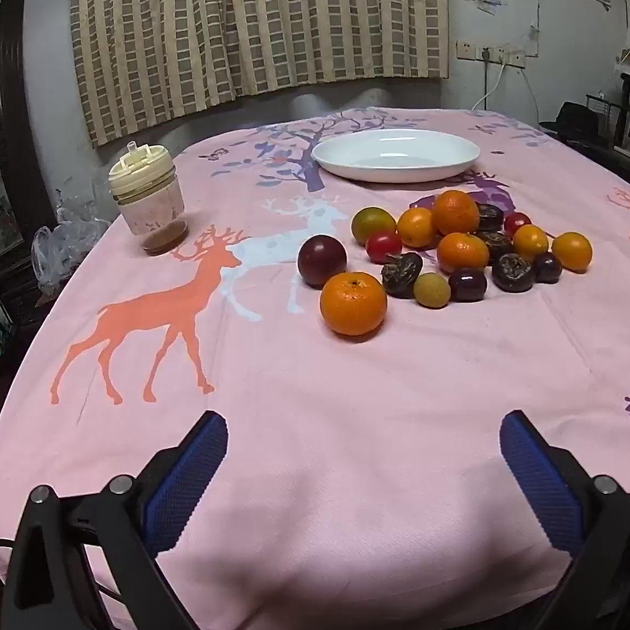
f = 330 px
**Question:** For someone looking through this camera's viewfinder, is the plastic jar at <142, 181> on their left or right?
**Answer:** Left

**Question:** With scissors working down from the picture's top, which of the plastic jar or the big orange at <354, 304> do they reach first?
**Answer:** The plastic jar

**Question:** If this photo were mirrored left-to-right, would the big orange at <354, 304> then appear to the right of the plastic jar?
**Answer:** No

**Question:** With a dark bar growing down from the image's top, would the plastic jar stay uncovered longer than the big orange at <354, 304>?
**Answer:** No

